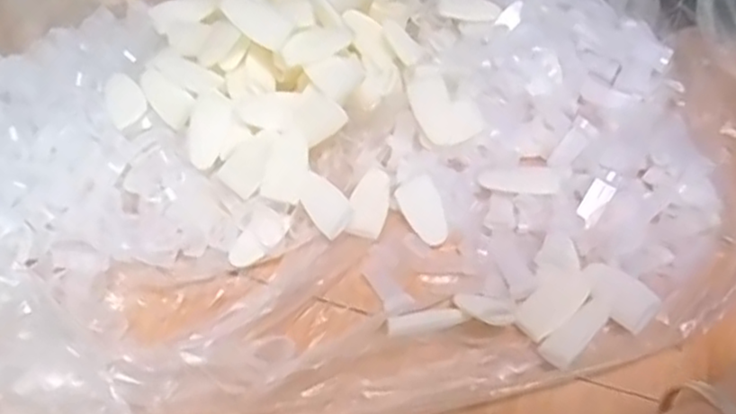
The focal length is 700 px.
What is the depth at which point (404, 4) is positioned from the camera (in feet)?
1.517

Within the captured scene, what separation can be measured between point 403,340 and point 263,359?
0.074 m

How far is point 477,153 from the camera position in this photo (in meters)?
0.444

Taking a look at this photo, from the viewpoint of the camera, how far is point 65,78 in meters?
0.476

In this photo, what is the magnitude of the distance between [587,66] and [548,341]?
204 millimetres

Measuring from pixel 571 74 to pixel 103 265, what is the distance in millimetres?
320

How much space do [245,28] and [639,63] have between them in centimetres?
25.6

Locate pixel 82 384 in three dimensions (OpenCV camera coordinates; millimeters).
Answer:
(-136, 85, 335)

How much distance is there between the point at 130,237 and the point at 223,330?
0.092m

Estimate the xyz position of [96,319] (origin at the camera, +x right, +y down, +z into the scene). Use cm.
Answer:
(-15.5, 6.5, 40.3)

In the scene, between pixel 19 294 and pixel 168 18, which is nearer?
pixel 19 294

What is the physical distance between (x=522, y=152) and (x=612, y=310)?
12.3 centimetres

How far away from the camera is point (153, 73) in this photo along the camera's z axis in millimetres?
451

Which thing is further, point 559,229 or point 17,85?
point 17,85

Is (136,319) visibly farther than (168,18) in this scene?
No

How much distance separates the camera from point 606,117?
0.457m

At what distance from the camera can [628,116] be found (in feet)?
1.481

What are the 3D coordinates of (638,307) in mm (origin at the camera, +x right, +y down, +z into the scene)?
(141, 52, 367)

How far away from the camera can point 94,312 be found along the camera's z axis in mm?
403

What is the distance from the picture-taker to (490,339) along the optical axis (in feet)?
1.235

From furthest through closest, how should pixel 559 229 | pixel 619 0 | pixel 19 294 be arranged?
pixel 619 0
pixel 559 229
pixel 19 294

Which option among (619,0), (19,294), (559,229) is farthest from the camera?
(619,0)

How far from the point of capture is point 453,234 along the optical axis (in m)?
0.417
